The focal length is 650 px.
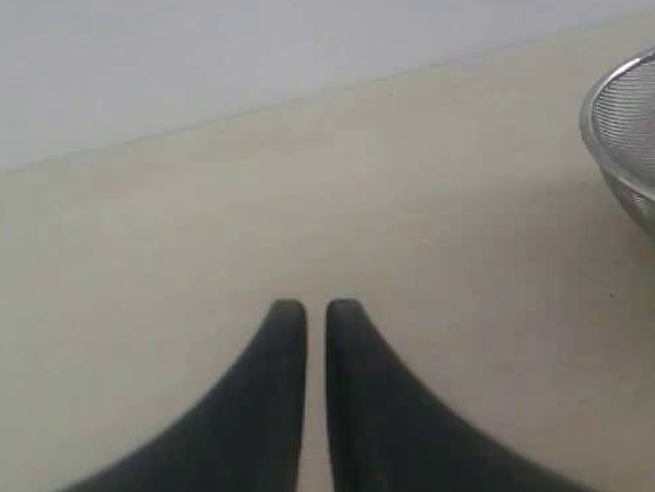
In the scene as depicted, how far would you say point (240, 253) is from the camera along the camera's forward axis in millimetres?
460

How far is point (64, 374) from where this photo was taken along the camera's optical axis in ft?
1.31

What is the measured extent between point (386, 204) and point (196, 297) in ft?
0.49

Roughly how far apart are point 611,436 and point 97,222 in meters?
0.42

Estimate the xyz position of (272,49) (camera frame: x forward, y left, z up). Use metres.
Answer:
(0.646, 0.056, 0.198)

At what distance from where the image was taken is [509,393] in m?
0.32

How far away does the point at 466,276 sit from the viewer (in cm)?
38.9

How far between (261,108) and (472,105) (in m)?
0.23

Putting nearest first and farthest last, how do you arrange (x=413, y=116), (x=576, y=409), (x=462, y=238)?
(x=576, y=409) → (x=462, y=238) → (x=413, y=116)

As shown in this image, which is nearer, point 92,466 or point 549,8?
point 92,466

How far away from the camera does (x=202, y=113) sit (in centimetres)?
68.6

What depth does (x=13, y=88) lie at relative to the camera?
655 millimetres

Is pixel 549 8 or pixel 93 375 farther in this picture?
pixel 549 8

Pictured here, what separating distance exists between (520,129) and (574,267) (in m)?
0.18

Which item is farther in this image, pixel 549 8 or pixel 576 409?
pixel 549 8

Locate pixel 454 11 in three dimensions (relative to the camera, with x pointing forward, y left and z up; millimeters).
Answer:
(630, -125, 231)

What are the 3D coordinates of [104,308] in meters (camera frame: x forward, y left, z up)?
(0.443, 0.150, -0.041)

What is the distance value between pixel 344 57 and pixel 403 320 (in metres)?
0.37

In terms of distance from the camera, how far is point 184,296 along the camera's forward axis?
1.425 feet

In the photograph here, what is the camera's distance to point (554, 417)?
30.2 centimetres

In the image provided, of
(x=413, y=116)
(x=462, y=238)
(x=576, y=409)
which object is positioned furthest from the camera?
(x=413, y=116)

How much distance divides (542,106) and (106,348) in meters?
0.38

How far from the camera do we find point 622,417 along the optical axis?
0.29m
